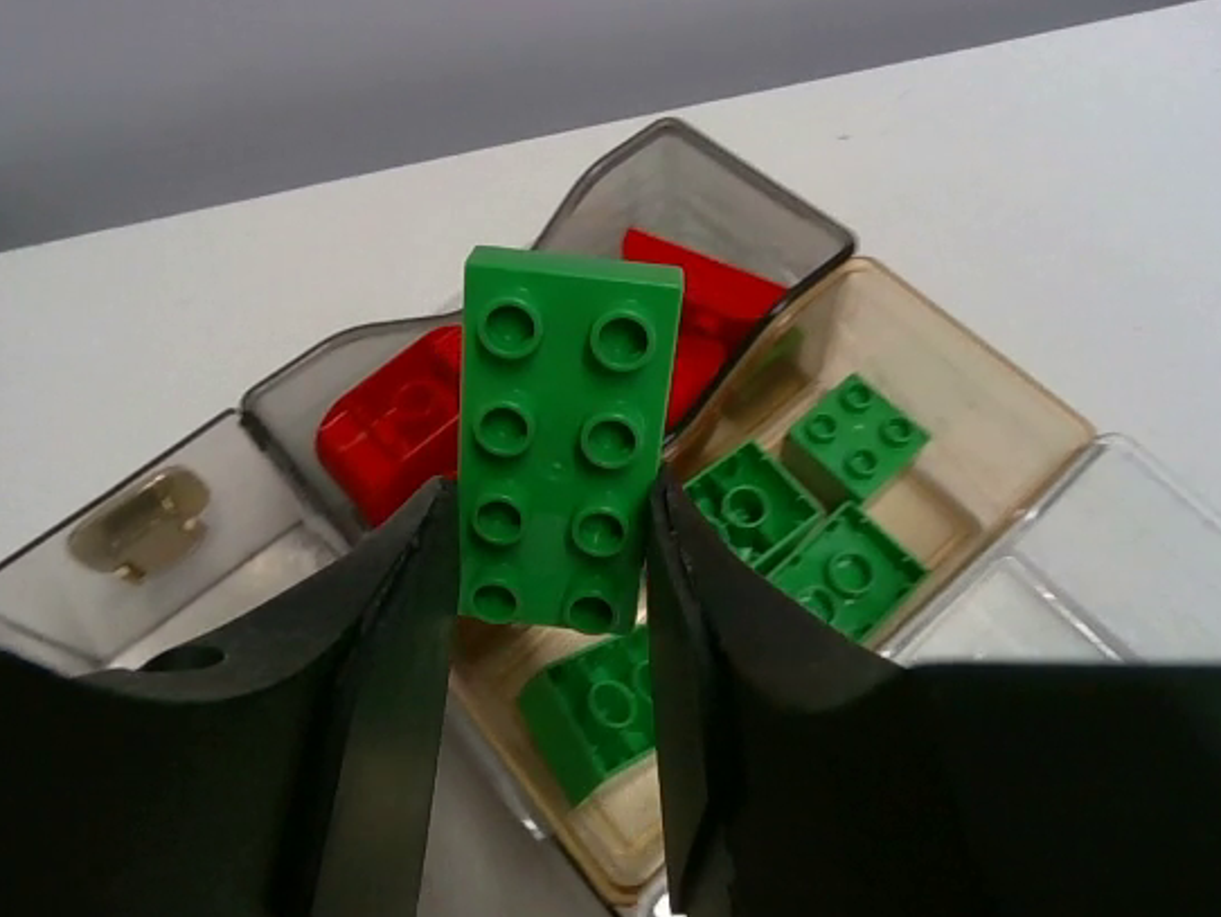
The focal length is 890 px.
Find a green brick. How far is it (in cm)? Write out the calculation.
Pixel: (850, 571)
Opposite edges: (807, 537), (888, 612)
Apparent size = √((888 − 807)² + (612 − 537)²) = 110 px
Actual size ≈ 3.1 cm
Depth = focal length × actual size ÷ apparent size = 890 × 3.1 ÷ 110 = 25.1 cm
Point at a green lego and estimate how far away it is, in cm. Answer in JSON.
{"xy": [571, 339], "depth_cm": 12.6}
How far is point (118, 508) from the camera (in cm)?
23.2
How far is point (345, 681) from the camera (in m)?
0.07
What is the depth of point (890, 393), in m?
0.27
